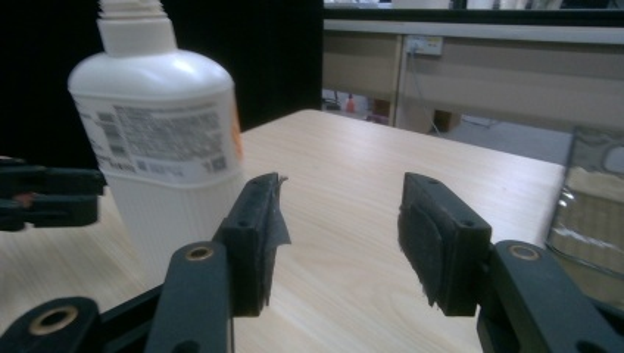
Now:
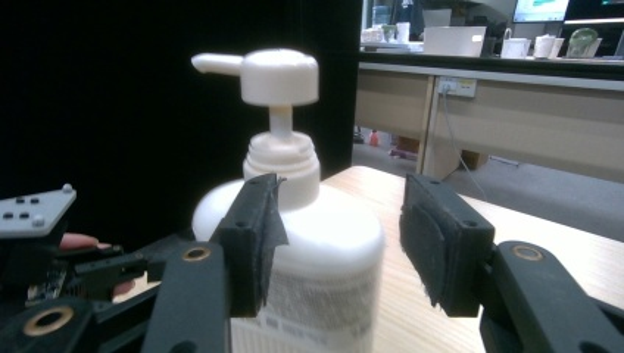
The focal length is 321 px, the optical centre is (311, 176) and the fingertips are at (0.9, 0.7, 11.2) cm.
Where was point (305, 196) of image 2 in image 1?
[154, 44]
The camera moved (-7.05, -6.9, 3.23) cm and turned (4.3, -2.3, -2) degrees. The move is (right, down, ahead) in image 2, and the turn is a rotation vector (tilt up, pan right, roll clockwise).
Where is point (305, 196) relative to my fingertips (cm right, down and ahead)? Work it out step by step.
In image 1: (154, 44)
Lens distortion: small
With the camera's turn undone = (154, 44) rotated by (-4.3, 2.3, 2) degrees = (178, 69)
Shift in x = 178 − 305 = -127 px
Pixels from centre = 178 − 311 = -133 px
Depth = (focal length × move right − pixels from centre × move ahead) / shift = (321 × (-7.05) − (-133) × 3.23) / (-127) = (-2263.05 − (-429.59)) / (-127) = -1833.46 / (-127) = 14.4 cm
Right of the camera = (x − centre x) × depth / focal length = (305 − 311) × 14.4 / 321 = -0.3 cm
Down from the camera = (y − centre y) × depth / focal length = (196 − 176) × 14.4 / 321 = 0.9 cm
Offset = (right, down, depth) − fingertips = (-0.3, 0.9, 14.4) − (0.9, 0.7, 11.2) = (-1.2, 0.2, 3.2) cm
Between the fingers? no
